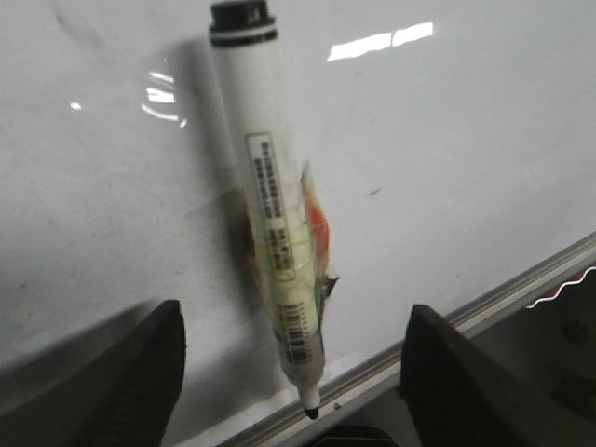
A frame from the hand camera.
<question>left/right + up/down from the tool axis to the pen at (265, 186)
Answer in cm. Answer in JSON. Positive means right and down.</question>
<answer>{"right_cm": -0.8, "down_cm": -3.5}</answer>
